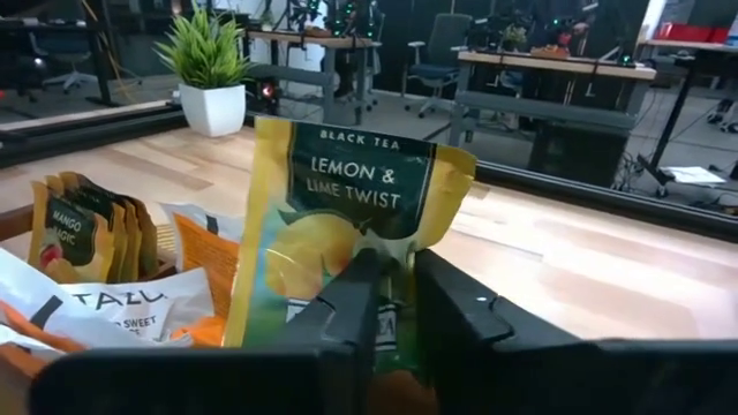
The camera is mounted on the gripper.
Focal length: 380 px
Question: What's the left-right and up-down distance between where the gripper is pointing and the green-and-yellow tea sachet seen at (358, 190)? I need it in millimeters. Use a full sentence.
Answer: You point straight at the green-and-yellow tea sachet seen at (358, 190) after moving 13 mm left and 23 mm up.

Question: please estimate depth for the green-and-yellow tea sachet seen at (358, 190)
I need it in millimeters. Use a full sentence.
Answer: The depth of the green-and-yellow tea sachet seen at (358, 190) is 105 mm.

